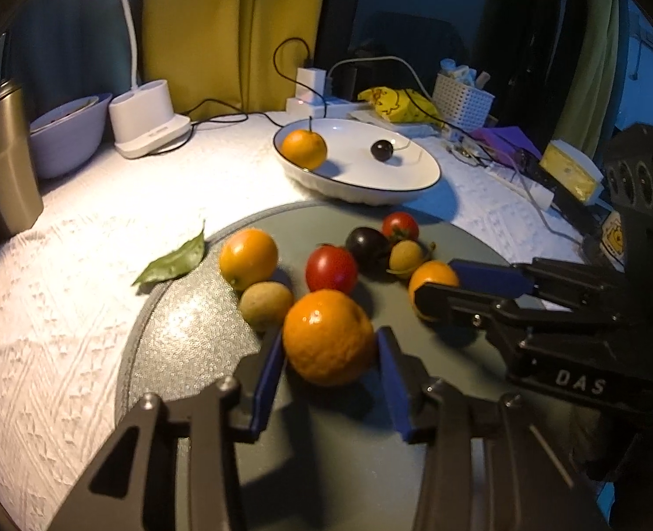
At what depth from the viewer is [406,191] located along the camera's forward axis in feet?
0.68

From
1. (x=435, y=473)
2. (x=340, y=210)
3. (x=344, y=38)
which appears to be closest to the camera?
(x=435, y=473)

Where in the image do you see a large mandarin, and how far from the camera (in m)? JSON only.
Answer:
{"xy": [328, 337], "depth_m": 0.098}

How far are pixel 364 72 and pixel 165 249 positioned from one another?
16.31 inches

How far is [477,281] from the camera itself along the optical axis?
15.3cm

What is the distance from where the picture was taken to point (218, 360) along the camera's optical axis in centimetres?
12.4

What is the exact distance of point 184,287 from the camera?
14.8 centimetres

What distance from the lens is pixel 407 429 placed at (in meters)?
0.07

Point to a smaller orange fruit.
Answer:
(431, 278)

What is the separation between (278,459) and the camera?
0.10 m

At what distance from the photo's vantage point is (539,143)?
0.69 meters

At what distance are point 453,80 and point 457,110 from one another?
0.209 ft

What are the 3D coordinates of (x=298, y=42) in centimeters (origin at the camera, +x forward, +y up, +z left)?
(30.6, 34.5, 4.5)

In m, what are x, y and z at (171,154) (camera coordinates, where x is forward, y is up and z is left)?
(0.262, 0.132, 0.185)

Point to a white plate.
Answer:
(418, 182)

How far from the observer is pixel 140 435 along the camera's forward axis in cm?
4.9

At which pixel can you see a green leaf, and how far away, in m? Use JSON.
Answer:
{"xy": [175, 260], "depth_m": 0.159}

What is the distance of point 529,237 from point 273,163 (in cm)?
31.1

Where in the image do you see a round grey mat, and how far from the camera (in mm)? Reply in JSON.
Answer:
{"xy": [190, 335], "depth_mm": 129}

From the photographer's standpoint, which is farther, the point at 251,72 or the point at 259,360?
the point at 251,72

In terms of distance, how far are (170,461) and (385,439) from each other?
3.85 inches

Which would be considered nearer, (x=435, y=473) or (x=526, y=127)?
(x=435, y=473)
